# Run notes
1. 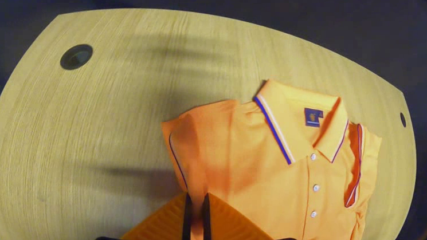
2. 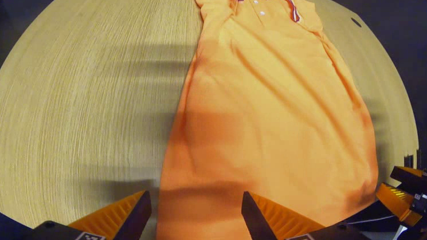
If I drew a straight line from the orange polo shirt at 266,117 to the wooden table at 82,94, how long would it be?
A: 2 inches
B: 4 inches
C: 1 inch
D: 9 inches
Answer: D
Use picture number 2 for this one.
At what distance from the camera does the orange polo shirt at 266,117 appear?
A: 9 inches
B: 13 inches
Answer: A
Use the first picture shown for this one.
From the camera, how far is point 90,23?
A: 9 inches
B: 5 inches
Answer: A
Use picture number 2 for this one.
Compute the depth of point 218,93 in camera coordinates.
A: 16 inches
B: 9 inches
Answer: B
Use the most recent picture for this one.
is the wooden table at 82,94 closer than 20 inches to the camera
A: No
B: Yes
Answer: B
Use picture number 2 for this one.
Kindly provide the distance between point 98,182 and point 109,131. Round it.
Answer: 3 inches
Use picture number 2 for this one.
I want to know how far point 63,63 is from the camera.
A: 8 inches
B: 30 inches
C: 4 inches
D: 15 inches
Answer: A
